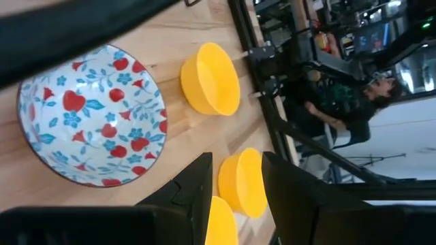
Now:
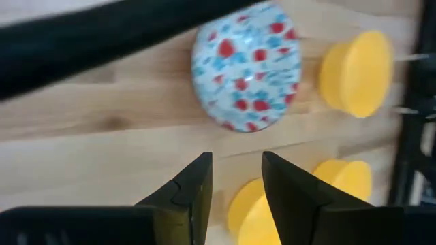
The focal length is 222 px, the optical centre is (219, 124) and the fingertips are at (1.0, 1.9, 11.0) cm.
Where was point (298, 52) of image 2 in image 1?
[151, 80]
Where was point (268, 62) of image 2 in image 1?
[128, 98]
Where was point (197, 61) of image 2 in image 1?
[38, 128]
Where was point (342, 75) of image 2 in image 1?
[201, 86]
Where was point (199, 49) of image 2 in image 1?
[32, 114]
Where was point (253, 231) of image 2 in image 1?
out of view
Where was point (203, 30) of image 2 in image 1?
[29, 91]
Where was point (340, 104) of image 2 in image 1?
[212, 109]
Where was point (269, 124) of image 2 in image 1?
[156, 157]
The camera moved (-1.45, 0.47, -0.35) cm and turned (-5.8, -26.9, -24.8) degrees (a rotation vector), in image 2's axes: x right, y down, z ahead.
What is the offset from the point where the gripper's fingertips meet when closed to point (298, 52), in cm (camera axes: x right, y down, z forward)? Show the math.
Match in image 1: (151, 80)
Lens distortion: small
With the camera's turn undone = (151, 80) rotated by (5.8, 26.9, 24.8) degrees = (284, 55)
Parallax in x = 284 - 298 = -14 px
Pixels from centre = 284 - 219 = 65 px
Depth = (focal length * move right - pixels from centre * move ahead) / parallax = (222 * (-1.45) - 65 * (-0.35)) / (-14) = (-321.9 - (-22.75)) / (-14) = -299.15 / (-14) = 21.4 cm
Right of the camera ~ 7.7 cm
Down from the camera ~ -7.1 cm
From the fingertips = (right, down, depth) - fingertips = (7.7, -7.1, 21.4) - (1.0, 1.9, 11.0) = (6.7, -9.0, 10.4) cm
If I closed now, would that point be between the fingertips? no
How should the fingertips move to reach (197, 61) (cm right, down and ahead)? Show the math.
Match in image 1: (38, 128)
Lens distortion: small, but there's too little parallax to triangulate reliably
Depth ~ 17.4 cm
Right of the camera = (x - centre x) * depth / focal length = (197 - 219) * 17.4 / 222 = -1.7 cm
Down from the camera = (y - centre y) * depth / focal length = (61 - 124) * 17.4 / 222 = -4.9 cm
From the fingertips = (right, down, depth) - fingertips = (-1.7, -4.9, 17.4) - (1.0, 1.9, 11.0) = (-2.7, -6.8, 6.4) cm
If I closed now, would that point be between the fingertips? no
